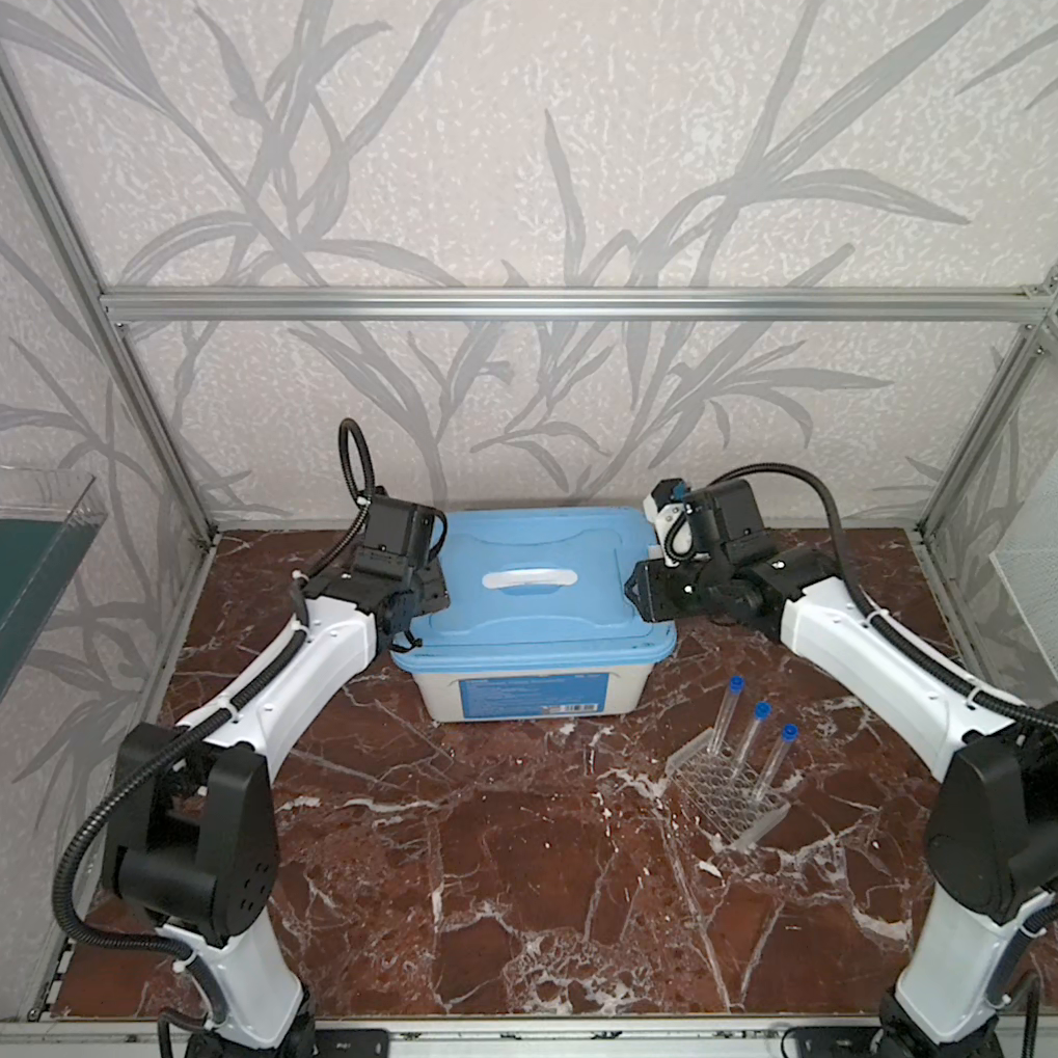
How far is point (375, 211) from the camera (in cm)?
89.8
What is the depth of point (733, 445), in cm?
117.4
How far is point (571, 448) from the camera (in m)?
1.175
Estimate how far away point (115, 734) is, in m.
1.041
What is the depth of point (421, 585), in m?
0.835
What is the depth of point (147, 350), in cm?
102.5
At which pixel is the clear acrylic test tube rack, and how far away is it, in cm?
(735, 808), 90.7 cm
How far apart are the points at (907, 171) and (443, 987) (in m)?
1.037
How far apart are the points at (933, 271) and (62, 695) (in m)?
1.198
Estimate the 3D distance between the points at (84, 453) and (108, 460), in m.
0.049
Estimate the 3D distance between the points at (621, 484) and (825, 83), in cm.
58.2
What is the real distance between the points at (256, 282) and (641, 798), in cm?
80.4
